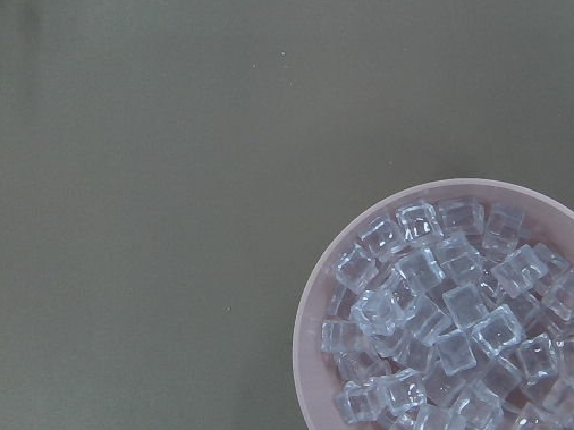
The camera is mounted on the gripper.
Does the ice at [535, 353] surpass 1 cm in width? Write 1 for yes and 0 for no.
1
